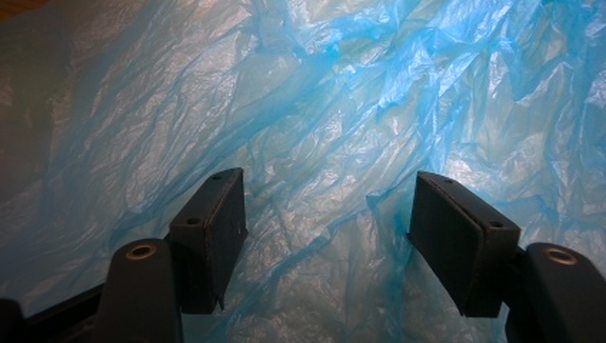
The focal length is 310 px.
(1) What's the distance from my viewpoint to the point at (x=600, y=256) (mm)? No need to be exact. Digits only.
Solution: 110
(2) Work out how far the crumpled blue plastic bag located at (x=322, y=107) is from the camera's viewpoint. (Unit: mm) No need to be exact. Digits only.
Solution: 139
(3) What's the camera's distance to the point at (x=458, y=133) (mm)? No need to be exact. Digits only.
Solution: 136
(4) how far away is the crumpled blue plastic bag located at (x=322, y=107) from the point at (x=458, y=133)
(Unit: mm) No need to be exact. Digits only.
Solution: 61
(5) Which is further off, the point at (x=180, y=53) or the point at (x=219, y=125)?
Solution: point at (x=180, y=53)
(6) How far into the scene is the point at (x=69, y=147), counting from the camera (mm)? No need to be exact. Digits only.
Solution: 122
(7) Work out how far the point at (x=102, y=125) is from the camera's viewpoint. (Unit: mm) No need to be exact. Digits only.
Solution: 128
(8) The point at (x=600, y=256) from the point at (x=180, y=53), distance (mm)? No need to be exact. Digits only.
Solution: 193
